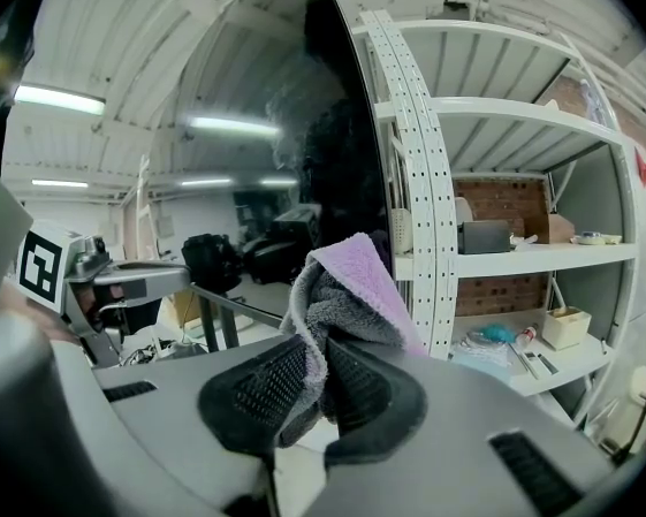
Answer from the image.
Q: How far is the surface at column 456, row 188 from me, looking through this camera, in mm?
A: 842
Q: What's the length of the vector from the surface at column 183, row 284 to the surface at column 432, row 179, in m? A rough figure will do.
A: 0.50
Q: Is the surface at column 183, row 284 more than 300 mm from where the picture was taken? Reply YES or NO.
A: NO.
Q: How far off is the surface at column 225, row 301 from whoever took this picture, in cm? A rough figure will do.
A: 25
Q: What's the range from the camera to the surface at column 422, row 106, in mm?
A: 325
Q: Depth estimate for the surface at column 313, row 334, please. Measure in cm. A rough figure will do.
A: 10
